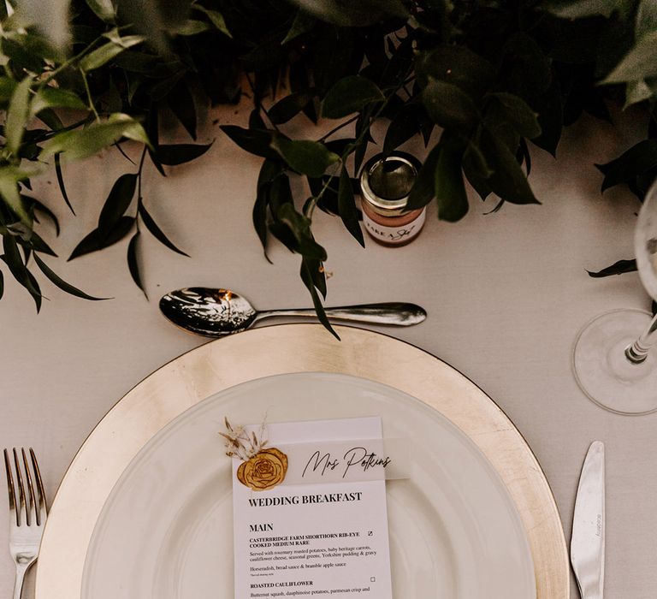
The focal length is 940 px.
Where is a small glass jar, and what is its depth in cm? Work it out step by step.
Pixel: (390, 198)
Opposite edges: (387, 156), (393, 246)
Apparent span = √((393 - 387)² + (246 - 156)²) = 90 px
True span ≈ 5.7 cm
Distance = focal length · true span / apparent span = 940 · 5.7 / 90 = 59.5 cm
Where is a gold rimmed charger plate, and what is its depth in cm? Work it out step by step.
Pixel: (292, 358)
Opposite edges: (83, 444), (511, 427)
Apparent span = √((511 - 83)² + (444 - 427)²) = 428 px
True span ≈ 26.3 cm
Distance = focal length · true span / apparent span = 940 · 26.3 / 428 = 57.8 cm
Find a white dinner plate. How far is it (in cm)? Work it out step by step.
Pixel: (195, 500)
Opposite edges: (106, 503), (510, 500)
Apparent span = √((510 - 106)² + (503 - 500)²) = 404 px
True span ≈ 24.3 cm
Distance = focal length · true span / apparent span = 940 · 24.3 / 404 = 56.5 cm
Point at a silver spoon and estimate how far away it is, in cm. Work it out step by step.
Pixel: (242, 312)
Opposite edges: (160, 307), (424, 315)
Apparent span = √((424 - 160)² + (315 - 307)²) = 264 px
True span ≈ 17.1 cm
Distance = focal length · true span / apparent span = 940 · 17.1 / 264 = 60.9 cm
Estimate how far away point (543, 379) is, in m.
0.600
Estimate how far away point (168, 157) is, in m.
0.619
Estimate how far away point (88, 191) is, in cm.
64.4
